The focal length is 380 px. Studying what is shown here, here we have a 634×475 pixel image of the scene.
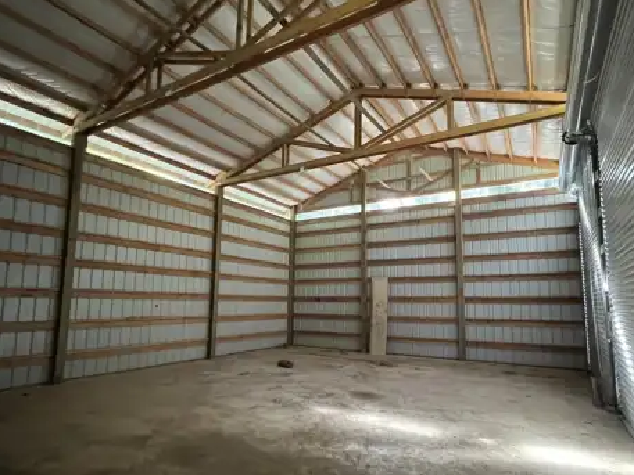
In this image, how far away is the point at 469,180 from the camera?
27.7ft

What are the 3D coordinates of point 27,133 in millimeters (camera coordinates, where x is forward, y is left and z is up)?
(5546, 3976, 1402)

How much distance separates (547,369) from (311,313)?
5.57 metres

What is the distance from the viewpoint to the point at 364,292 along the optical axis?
922cm

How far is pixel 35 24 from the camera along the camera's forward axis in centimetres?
472

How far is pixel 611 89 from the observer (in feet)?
10.6

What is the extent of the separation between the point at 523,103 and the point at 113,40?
5.67 meters

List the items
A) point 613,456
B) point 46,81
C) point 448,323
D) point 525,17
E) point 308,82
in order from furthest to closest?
point 448,323, point 308,82, point 46,81, point 525,17, point 613,456

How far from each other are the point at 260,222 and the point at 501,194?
18.7ft

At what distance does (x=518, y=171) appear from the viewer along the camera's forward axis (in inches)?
310

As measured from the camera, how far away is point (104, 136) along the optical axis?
21.5ft

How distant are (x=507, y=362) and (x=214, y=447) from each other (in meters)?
6.37

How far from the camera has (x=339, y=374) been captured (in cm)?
624

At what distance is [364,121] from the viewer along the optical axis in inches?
308

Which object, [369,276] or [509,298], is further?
[369,276]

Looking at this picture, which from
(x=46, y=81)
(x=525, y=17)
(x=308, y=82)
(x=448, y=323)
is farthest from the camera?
(x=448, y=323)

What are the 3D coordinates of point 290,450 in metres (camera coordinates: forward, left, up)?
(2.94, 0.21, -1.75)

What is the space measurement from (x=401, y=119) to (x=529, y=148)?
8.47ft

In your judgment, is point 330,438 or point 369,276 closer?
point 330,438

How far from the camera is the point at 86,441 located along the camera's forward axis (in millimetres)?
3160

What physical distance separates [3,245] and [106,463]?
3.88m

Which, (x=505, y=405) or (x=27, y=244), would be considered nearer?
(x=505, y=405)

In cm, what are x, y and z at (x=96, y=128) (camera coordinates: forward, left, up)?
(595, 327, 160)
